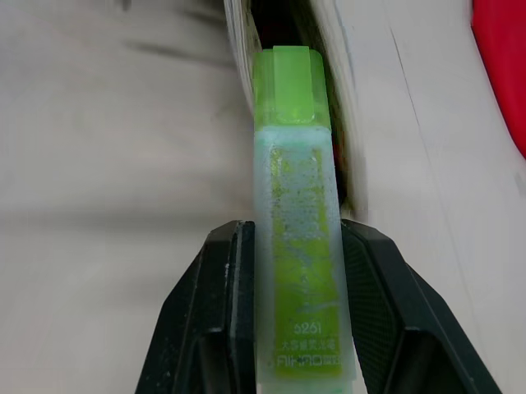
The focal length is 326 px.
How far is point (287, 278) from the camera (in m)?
0.081
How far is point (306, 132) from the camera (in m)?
0.095
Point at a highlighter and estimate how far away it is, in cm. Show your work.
Location: (295, 246)
Edge pixels: (256, 221), (339, 220)
Span in the image = √((339 − 256)² + (221 − 220)²) = 83 px
Real span ≈ 2.3 cm
Depth = focal length × real span / span in the image = 326 × 2.3 / 83 = 9.0 cm
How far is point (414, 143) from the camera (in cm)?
27.8
